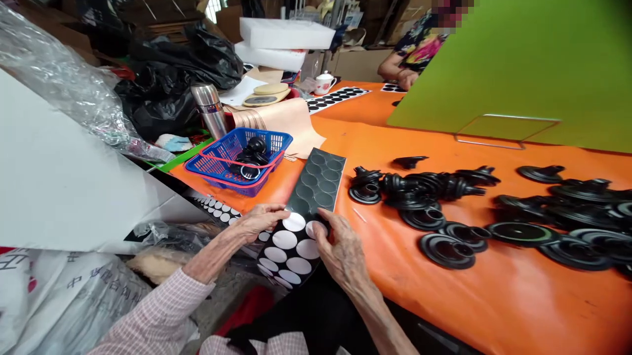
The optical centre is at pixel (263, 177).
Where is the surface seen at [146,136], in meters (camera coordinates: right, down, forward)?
(-0.343, -0.159, 0.452)

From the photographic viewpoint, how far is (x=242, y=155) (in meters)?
0.444

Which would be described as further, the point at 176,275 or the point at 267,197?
the point at 267,197

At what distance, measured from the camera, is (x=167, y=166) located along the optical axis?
43.5cm

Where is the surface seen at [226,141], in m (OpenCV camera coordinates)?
(-0.099, -0.129, 0.415)

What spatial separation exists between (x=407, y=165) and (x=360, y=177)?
0.514ft

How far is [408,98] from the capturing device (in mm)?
409

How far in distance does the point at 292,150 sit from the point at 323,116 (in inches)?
12.31

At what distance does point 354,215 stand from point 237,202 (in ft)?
0.825

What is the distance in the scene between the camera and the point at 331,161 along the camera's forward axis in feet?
1.294

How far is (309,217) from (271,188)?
12.4 cm

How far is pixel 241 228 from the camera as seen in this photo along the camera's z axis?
0.747 feet

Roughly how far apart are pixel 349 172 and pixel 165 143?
52.0cm

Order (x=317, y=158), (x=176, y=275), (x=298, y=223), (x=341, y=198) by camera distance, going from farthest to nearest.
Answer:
(x=317, y=158)
(x=341, y=198)
(x=298, y=223)
(x=176, y=275)

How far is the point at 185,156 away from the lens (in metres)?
0.446

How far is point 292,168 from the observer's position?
421 mm

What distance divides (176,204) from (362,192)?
2.351ft

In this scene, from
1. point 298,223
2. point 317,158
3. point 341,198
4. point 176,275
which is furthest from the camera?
point 317,158

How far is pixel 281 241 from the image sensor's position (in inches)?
11.19

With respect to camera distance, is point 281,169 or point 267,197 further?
point 281,169

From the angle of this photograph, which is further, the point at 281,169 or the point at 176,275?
the point at 281,169

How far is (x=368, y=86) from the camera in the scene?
77.8cm

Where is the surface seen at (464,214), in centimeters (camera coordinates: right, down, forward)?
(39.9, 9.7, 30.5)
